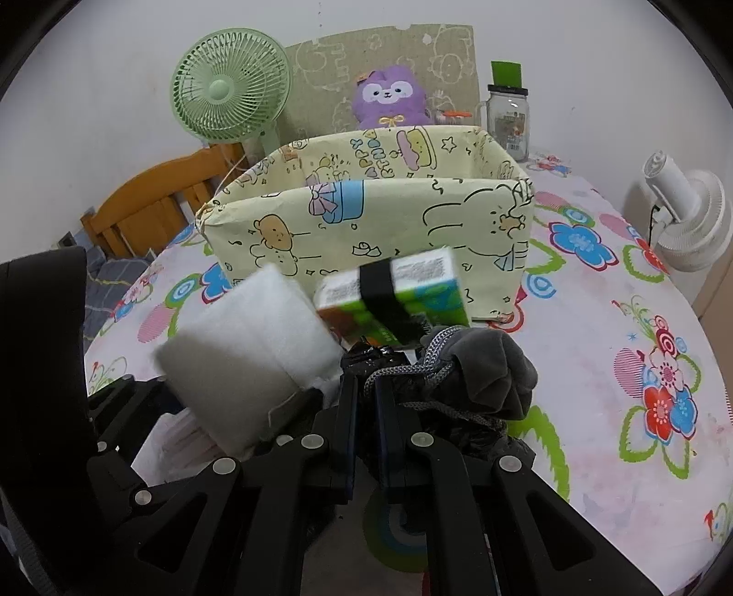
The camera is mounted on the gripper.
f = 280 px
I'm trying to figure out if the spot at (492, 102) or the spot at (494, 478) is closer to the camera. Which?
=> The spot at (494, 478)
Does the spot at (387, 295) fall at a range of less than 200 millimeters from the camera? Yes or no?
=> Yes
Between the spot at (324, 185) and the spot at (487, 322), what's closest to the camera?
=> The spot at (324, 185)
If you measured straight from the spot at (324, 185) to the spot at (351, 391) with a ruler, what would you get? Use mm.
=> 94 millimeters
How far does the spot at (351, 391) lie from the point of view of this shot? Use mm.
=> 107 millimeters
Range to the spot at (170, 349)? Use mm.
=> 120 millimeters
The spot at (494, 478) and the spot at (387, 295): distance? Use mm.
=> 87 millimeters
